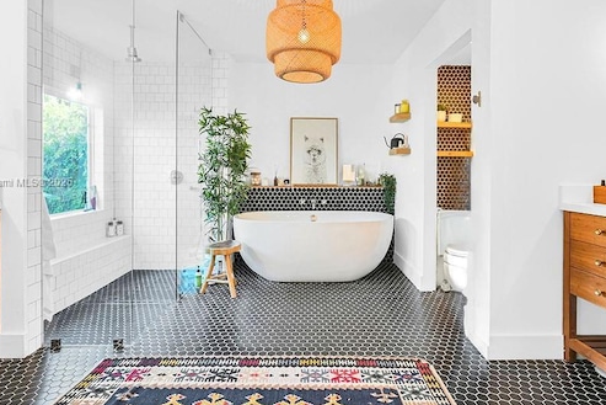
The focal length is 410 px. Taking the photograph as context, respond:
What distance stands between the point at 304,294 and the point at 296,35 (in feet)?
8.02

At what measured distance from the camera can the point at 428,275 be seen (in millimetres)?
4128

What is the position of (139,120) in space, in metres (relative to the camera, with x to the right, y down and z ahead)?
(-1.21, -0.61, 3.02)

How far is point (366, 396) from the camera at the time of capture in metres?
2.13

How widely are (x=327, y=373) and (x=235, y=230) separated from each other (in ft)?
7.41

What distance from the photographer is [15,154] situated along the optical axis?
8.49 ft

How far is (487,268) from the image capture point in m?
2.64

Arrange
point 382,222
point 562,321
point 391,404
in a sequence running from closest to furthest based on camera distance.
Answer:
point 391,404 → point 562,321 → point 382,222

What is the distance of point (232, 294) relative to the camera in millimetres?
3850

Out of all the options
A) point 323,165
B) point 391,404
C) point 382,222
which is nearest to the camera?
point 391,404

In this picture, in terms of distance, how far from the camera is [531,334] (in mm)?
2620

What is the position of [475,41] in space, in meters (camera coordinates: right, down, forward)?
(1.20, -1.12, 2.78)

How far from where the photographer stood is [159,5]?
3.48 meters

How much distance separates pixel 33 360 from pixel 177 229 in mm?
1290

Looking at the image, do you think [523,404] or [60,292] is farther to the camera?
[60,292]

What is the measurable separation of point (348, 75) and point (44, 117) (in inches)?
149

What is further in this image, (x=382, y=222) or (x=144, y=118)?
(x=382, y=222)

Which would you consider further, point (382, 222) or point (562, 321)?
point (382, 222)

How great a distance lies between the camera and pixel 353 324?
316 centimetres

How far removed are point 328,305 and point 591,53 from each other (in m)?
2.66

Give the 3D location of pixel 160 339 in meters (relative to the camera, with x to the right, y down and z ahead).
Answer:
(-0.98, 0.94, 2.88)

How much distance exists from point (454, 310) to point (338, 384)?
5.53 ft

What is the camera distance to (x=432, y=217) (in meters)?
4.13
